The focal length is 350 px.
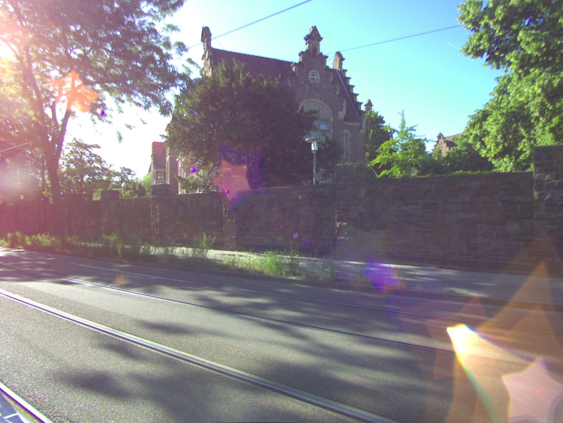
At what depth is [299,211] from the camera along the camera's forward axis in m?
11.6

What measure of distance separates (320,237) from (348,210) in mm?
1268

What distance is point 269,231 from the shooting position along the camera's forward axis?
12.3 m

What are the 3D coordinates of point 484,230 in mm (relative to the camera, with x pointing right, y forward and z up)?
(4785, 8639, -421)

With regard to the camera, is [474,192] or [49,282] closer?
[49,282]

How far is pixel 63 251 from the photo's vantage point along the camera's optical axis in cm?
1413

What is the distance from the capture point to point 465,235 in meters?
8.86

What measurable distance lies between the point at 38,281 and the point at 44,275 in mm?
1048

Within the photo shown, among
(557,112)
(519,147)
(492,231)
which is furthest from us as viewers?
(557,112)

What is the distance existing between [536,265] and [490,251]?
2.93 feet

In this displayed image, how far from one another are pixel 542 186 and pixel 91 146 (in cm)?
4691

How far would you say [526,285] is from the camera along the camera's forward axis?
23.1ft

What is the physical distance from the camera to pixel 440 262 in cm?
910

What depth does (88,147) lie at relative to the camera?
1690 inches

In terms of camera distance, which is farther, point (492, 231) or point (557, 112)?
point (557, 112)

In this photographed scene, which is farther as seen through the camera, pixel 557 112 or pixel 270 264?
pixel 557 112

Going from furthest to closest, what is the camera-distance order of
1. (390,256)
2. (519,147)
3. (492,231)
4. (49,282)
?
(519,147) > (390,256) > (492,231) > (49,282)

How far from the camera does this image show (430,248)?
30.7 ft

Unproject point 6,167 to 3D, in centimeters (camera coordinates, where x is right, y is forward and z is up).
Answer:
(-2858, 3477, 444)

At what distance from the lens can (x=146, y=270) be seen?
1007cm

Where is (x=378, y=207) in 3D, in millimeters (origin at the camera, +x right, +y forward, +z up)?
(2725, 10137, 115)

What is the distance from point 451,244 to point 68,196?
21621 millimetres

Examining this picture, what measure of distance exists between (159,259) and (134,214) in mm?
7339
